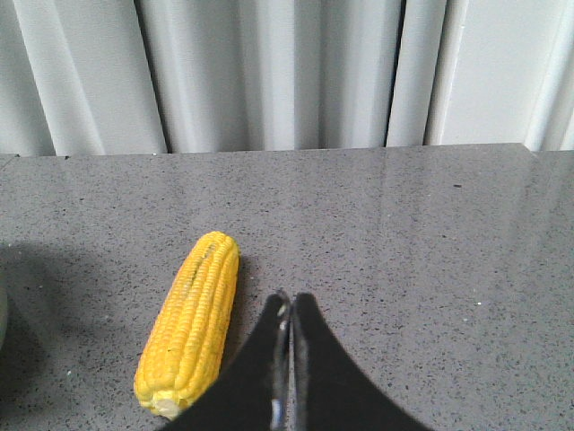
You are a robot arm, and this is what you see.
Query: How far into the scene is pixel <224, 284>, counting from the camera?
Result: 13.0 in.
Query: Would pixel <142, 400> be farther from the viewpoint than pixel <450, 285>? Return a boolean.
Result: False
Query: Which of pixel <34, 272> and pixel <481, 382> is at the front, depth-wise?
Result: Pixel <481, 382>.
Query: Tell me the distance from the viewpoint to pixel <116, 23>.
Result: 19.6 in.
